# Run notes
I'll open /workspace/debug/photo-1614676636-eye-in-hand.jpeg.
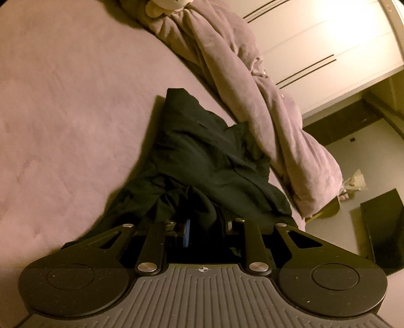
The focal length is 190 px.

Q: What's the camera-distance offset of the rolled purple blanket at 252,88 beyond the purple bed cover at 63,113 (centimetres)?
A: 37.2 cm
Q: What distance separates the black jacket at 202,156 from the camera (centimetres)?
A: 26.7 cm
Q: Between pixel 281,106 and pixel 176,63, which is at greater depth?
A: pixel 281,106
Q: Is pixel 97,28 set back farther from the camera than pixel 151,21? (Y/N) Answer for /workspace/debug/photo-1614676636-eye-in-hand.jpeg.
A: N
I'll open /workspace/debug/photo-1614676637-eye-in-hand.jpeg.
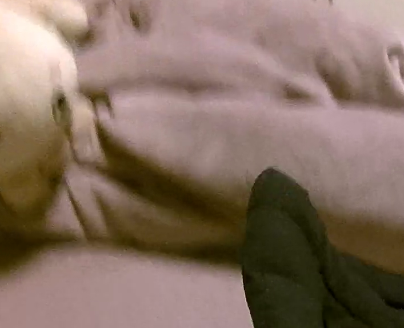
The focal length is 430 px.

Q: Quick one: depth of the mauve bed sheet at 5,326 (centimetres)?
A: 31.8 cm
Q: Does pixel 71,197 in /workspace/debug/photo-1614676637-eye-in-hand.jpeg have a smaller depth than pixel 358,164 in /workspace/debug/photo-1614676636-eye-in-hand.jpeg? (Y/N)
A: Y
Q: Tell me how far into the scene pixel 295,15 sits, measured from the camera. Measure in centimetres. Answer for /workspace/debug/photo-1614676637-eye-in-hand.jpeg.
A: 44.3 cm
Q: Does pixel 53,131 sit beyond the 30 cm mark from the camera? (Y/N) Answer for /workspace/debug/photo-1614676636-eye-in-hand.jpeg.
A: N
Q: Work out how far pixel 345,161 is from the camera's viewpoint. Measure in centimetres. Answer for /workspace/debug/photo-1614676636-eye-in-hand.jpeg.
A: 228.1 cm
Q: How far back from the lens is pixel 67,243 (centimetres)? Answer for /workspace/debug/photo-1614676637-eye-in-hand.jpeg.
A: 42.6 cm
